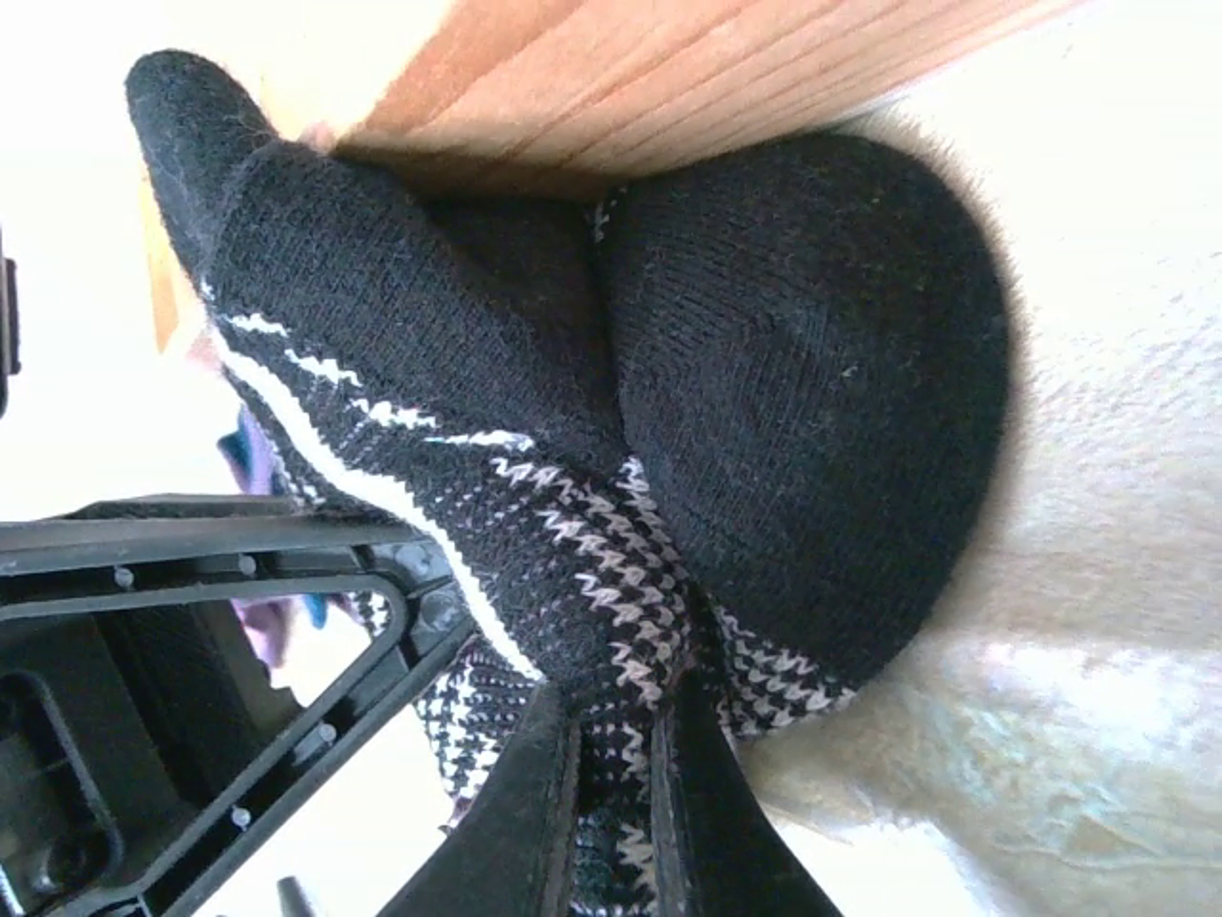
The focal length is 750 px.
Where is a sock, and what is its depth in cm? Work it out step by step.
Position in the image: (804, 287)
Opposite edges: (744, 151), (907, 640)
Size in the image = sqrt((907 - 744)^2 + (640 - 151)^2) = 515 px
Physical size ≈ 5.4 cm
Distance = focal length * physical size / size in the image = 750 * 5.4 / 515 = 7.9 cm
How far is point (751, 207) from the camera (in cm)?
7.7
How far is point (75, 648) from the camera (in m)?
0.11
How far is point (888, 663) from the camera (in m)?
0.09
